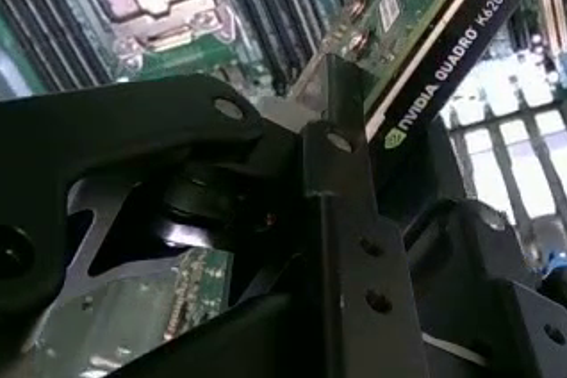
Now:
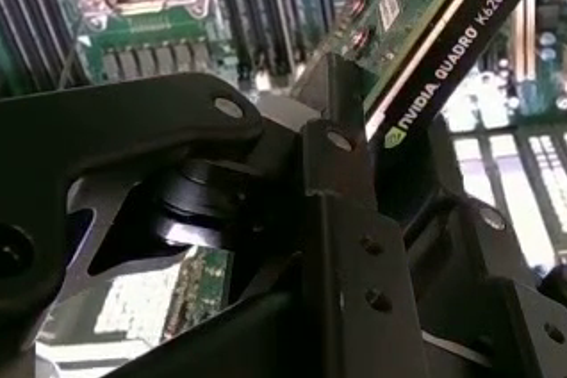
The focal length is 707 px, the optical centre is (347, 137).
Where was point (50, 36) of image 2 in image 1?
[92, 82]
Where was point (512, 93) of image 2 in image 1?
[551, 68]
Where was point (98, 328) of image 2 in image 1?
hidden
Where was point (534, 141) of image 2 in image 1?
out of view
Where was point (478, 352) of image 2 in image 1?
on the gripper
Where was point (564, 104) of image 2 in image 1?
out of view
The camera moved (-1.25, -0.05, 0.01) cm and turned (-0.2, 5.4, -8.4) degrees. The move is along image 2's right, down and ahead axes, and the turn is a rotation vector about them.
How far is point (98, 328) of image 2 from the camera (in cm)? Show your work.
Same point in image 1: hidden, so can't triangulate
Depth ~ 32.9 cm
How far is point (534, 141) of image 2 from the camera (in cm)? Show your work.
Same point in image 1: out of view, so can't triangulate
Depth ~ 39.6 cm
